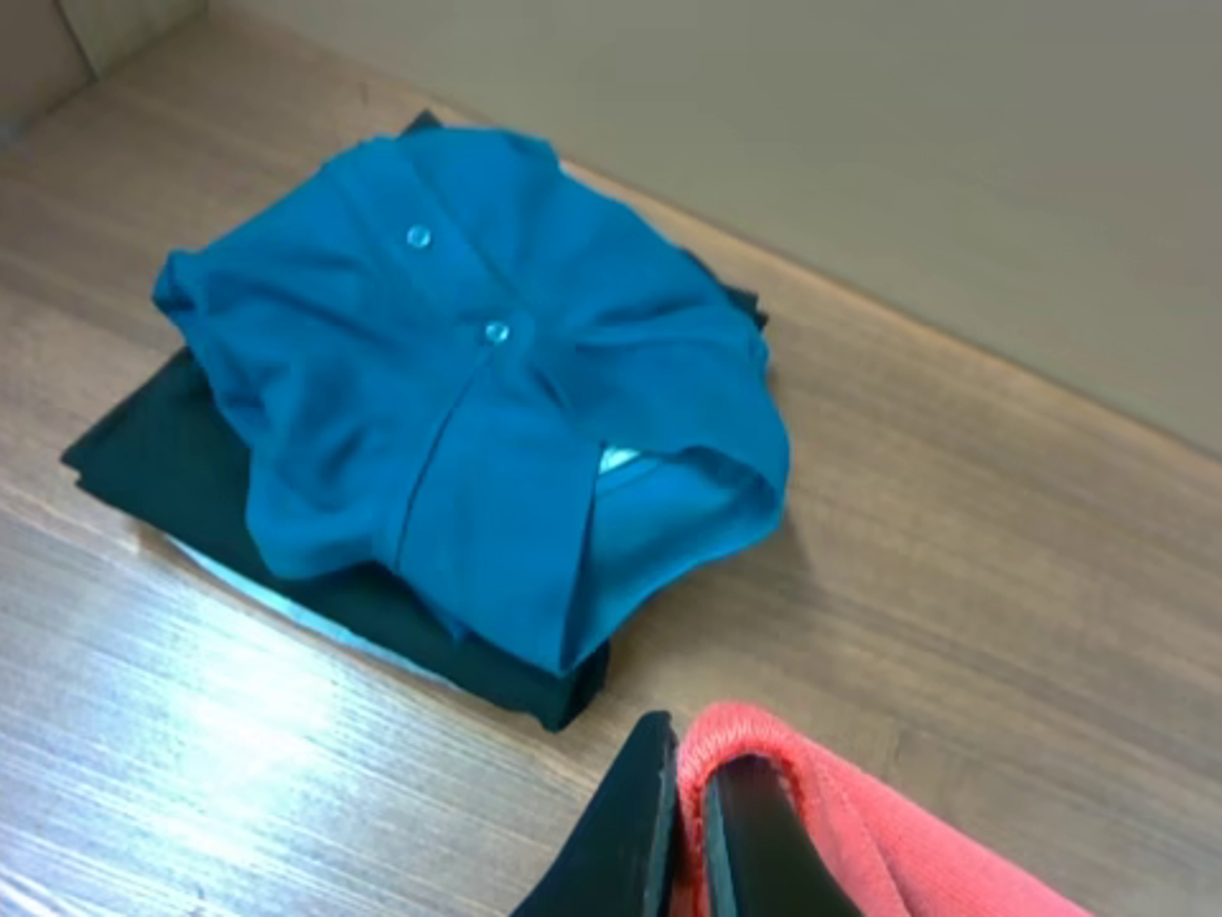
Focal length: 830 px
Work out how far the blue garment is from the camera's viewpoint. I'd estimate 38.4 cm.
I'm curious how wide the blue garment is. It's about 24.0 cm across.
